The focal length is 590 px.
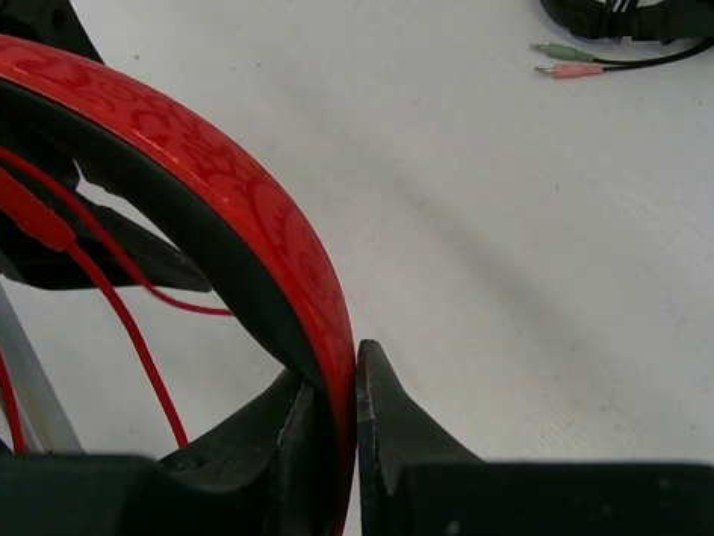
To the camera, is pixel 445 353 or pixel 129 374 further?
pixel 129 374

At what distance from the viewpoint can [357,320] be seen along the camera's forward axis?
1.318ft

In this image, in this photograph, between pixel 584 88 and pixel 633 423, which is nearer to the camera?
pixel 633 423

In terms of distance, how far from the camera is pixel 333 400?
0.11 m

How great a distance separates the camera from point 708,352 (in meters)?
0.34

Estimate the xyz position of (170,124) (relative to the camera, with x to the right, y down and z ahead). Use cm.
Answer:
(-3.3, -2.5, 10.5)

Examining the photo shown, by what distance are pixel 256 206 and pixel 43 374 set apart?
42.3 centimetres

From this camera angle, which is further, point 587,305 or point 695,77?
point 695,77

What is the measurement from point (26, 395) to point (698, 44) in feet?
1.82

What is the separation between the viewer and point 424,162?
434 millimetres

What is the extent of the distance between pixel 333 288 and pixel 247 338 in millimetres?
312

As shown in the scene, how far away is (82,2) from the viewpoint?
608mm

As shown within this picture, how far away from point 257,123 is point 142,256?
0.27 meters

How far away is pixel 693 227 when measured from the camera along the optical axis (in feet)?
1.20

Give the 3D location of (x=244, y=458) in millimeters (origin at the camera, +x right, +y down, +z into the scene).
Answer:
(-15, 26, 80)

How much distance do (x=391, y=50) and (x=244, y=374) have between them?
0.28 metres

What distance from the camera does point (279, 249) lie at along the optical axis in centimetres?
10.4

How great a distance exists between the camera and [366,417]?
10.2cm

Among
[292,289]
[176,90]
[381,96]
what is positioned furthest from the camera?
[176,90]

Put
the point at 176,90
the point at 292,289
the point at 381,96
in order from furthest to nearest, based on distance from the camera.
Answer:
the point at 176,90, the point at 381,96, the point at 292,289

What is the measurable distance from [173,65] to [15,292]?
0.24 m

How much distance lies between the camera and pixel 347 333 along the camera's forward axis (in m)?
0.12

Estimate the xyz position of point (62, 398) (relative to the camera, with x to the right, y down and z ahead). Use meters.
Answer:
(-0.219, 0.097, 0.440)
